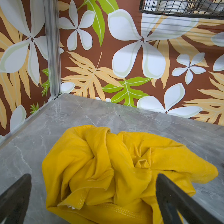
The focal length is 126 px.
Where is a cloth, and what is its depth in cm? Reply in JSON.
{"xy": [118, 160], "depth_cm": 17.0}
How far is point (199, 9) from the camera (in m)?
0.255
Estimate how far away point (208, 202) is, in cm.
22.3
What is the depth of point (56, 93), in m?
0.568
